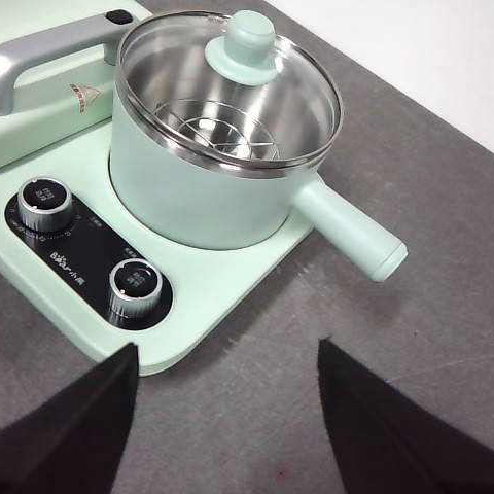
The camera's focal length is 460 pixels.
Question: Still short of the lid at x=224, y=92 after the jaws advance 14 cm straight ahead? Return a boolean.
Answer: True

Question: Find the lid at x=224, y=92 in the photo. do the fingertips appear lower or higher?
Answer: Lower

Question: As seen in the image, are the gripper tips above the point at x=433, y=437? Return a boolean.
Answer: True

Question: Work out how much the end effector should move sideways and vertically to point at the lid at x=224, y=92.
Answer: Left by 0.2 cm, up by 5.3 cm

